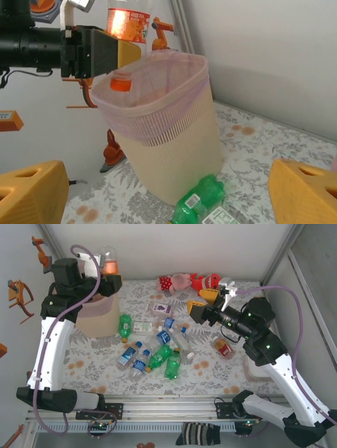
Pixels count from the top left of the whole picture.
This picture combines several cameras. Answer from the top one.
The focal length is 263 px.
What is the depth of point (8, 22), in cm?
32.9
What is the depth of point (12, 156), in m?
0.706
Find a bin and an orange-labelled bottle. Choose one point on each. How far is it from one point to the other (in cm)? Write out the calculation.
Bin: at (172, 118), depth ≈ 51.8 cm
Orange-labelled bottle: at (129, 12), depth ≈ 35.9 cm
Offset across the image ≈ 18.2 cm
Depth offset = 51.8 − 35.9 = 15.9 cm
Distance = √(offset across the image² + depth offset²) = √(18.2² + 15.9²) = 24.2 cm
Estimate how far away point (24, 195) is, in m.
0.068
